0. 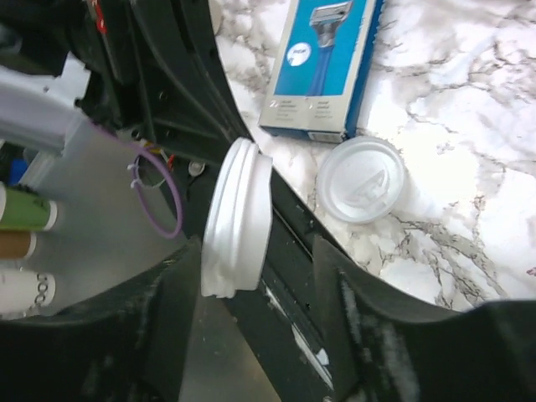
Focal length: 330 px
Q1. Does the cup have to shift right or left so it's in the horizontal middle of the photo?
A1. right

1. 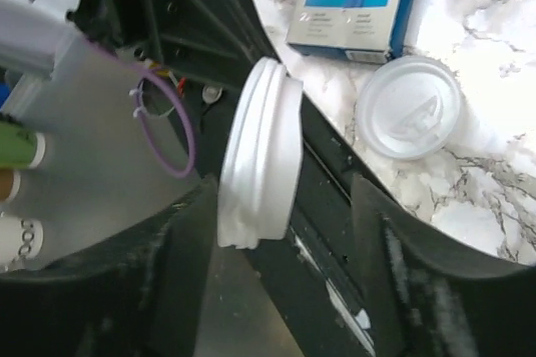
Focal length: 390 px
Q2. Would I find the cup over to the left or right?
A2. left

